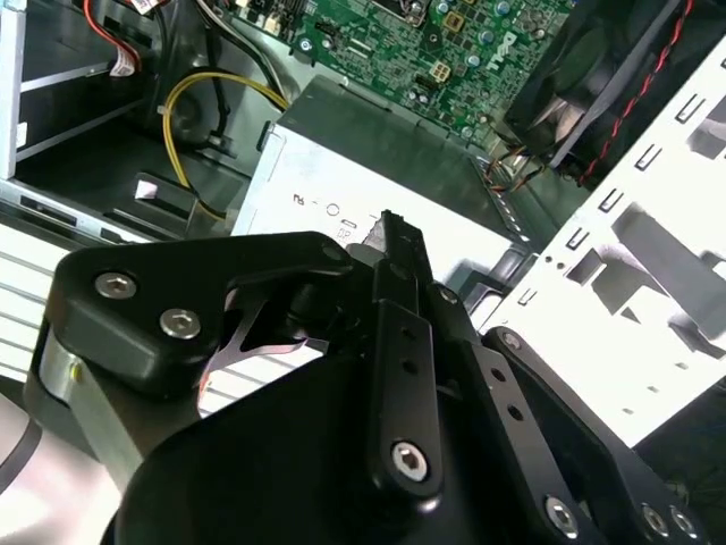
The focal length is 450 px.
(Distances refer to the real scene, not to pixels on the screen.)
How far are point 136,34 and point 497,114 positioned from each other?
0.266 m

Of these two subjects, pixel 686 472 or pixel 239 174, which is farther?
pixel 686 472

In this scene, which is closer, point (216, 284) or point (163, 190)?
point (216, 284)

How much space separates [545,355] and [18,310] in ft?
1.464

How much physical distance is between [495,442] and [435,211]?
15.3cm

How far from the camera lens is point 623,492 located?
8.1 cm

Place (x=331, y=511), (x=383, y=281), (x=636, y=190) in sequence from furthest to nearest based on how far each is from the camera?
(x=636, y=190) → (x=383, y=281) → (x=331, y=511)

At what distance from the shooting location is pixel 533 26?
298mm

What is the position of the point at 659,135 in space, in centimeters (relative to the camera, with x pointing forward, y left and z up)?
(18.0, -12.1, 5.4)

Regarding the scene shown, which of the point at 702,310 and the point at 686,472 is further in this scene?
the point at 686,472

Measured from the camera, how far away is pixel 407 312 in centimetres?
10.3

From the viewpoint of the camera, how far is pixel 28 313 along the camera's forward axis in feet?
0.819

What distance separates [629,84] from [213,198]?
0.253 meters

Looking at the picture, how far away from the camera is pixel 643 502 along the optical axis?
8.0 centimetres

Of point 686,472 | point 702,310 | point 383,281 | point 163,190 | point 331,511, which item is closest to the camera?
point 331,511

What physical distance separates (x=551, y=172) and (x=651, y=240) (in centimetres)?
15.3

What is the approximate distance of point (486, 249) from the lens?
0.228m

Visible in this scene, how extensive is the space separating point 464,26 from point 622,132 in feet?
0.521

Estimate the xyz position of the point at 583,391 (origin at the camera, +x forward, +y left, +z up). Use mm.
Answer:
(492, -245, -135)

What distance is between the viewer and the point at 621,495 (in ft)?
0.264

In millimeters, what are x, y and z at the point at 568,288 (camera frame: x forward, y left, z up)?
(421, -195, -19)

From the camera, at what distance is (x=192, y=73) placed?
28.7 cm

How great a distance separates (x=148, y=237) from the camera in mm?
226
